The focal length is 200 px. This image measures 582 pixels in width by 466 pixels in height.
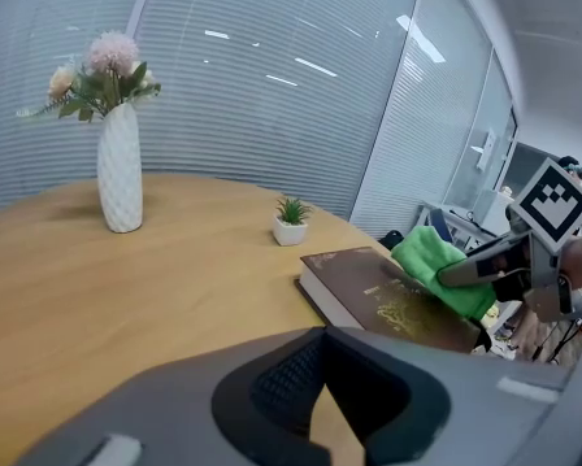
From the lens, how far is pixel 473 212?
1109 mm

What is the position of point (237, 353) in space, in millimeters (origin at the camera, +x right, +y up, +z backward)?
(-26, -54, -81)

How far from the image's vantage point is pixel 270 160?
78.1cm

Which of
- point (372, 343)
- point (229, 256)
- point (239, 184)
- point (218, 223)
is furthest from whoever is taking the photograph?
point (239, 184)

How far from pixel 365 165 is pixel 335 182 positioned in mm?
203

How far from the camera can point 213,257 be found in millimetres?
297

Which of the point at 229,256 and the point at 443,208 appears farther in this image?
the point at 443,208

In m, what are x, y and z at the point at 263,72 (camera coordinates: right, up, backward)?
(-0.122, 0.579, -0.600)

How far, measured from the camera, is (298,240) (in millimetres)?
371

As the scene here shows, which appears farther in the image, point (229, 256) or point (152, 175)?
point (152, 175)

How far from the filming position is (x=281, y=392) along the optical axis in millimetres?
68

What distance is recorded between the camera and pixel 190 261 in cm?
27.8

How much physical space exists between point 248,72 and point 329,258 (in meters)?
0.716

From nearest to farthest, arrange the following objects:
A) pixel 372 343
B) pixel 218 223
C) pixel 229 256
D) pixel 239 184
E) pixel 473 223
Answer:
pixel 372 343
pixel 229 256
pixel 218 223
pixel 239 184
pixel 473 223

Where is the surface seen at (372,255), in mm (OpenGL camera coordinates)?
(133, -37, -303)

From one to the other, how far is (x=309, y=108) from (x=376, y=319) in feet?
2.682

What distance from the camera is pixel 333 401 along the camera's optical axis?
0.452ft

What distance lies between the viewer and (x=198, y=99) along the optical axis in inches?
22.77

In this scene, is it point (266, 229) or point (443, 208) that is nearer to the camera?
point (266, 229)

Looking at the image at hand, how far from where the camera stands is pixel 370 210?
44.69 inches

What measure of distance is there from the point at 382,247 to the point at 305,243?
20.1 cm

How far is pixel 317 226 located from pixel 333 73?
2.262 feet

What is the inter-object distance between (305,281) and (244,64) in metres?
0.748
